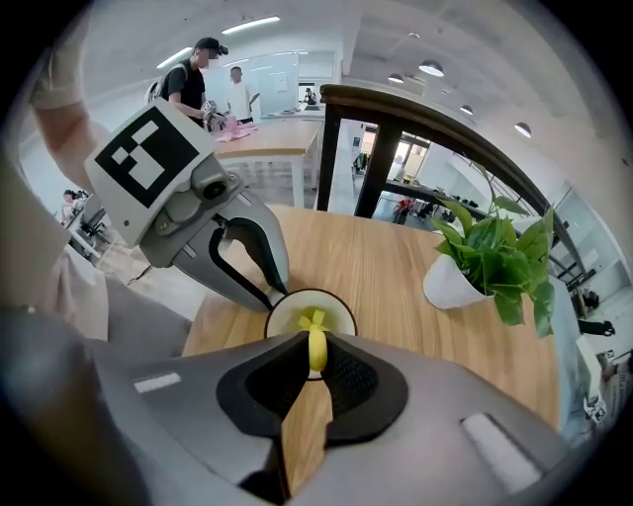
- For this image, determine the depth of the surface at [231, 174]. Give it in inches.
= 4.3
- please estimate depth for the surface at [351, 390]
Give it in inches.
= 2.4
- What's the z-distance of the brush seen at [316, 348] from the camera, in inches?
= 3.3
